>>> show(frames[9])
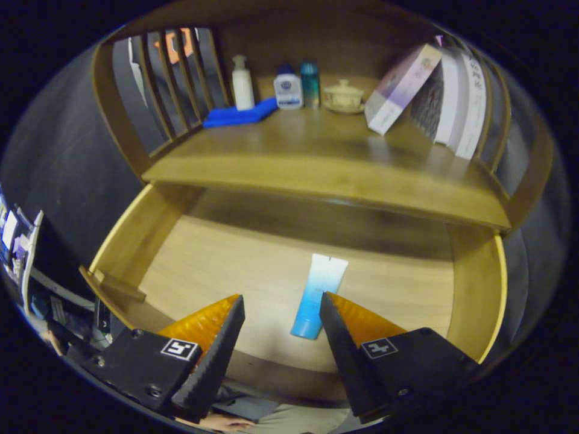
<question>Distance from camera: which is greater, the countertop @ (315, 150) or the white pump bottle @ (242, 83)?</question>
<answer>The white pump bottle.</answer>
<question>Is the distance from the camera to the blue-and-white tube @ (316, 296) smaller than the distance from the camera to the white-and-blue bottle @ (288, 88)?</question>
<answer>Yep.</answer>
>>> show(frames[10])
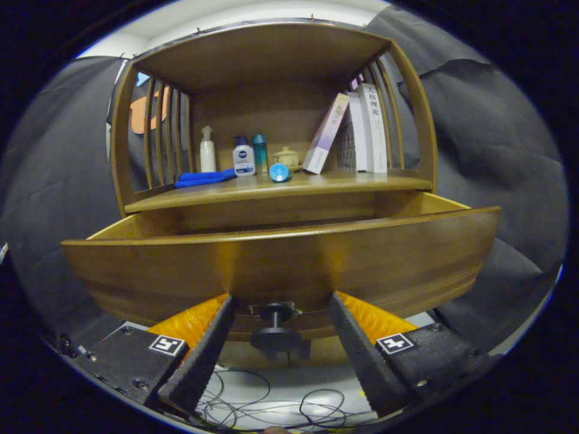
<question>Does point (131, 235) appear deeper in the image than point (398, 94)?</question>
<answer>Nope.</answer>
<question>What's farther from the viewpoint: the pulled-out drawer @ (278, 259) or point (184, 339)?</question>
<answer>The pulled-out drawer @ (278, 259).</answer>
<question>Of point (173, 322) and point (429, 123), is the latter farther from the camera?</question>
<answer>Yep.</answer>
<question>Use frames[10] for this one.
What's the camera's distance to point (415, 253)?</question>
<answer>Roughly 139 mm.</answer>
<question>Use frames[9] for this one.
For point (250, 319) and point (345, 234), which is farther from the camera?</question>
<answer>Point (345, 234).</answer>
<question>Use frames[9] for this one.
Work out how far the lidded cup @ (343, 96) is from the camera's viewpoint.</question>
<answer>Roughly 291 mm.</answer>
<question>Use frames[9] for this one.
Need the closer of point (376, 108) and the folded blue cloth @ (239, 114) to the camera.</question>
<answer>Point (376, 108).</answer>
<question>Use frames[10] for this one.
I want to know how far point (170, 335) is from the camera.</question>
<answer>Roughly 71 mm.</answer>
